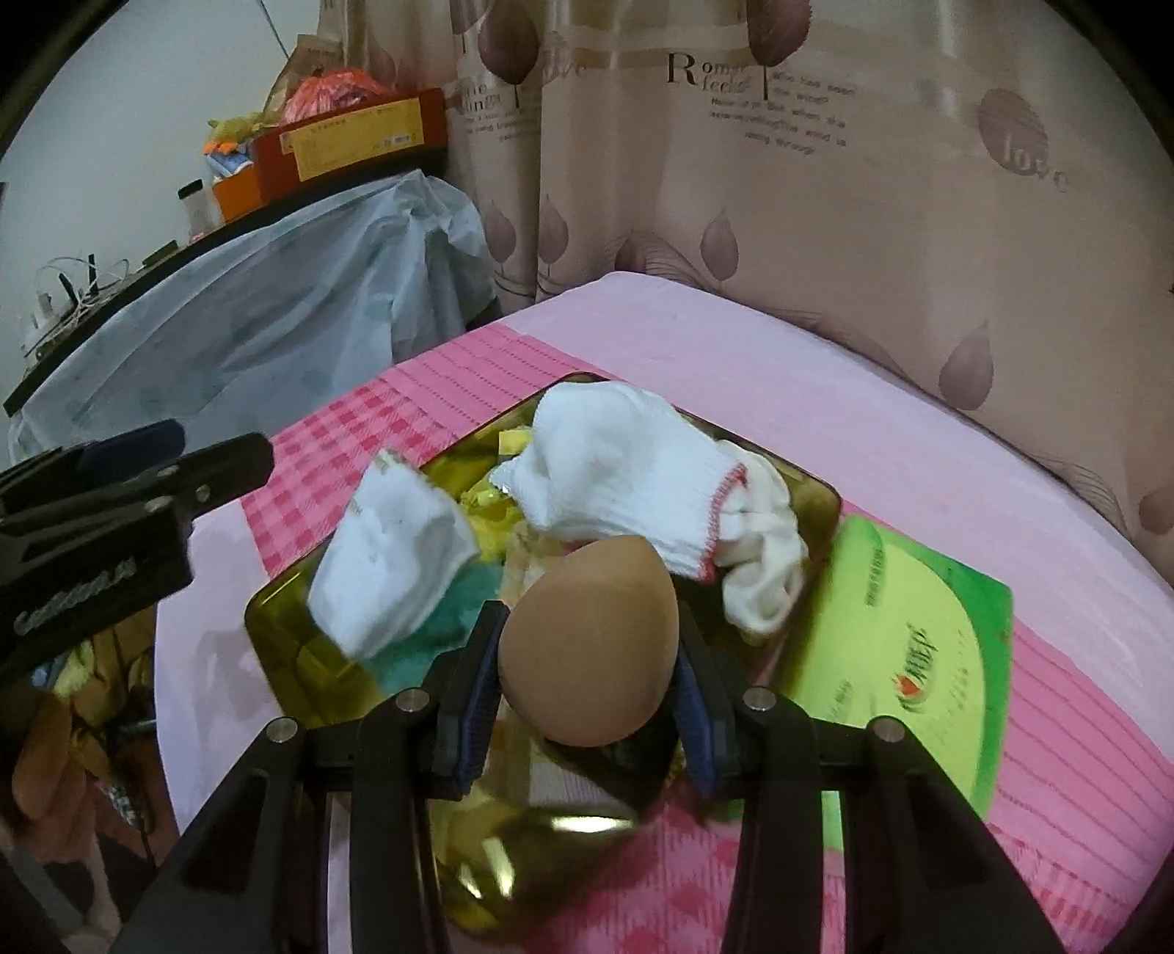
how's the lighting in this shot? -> fairly dim indoor light
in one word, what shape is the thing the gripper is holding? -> teardrop
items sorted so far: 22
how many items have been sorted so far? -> 22 items
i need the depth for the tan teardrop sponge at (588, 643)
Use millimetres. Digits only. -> 87
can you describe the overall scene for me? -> a black gripper is holding a tan object over a shiny gold tray with some white cloth items in it. the tray sits on a pink and white cloth next to a green and yellow pack. behind it there's a beige curtain with leaf prints and a cluttered shelf off to the left.
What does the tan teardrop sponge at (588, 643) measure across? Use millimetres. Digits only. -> 38
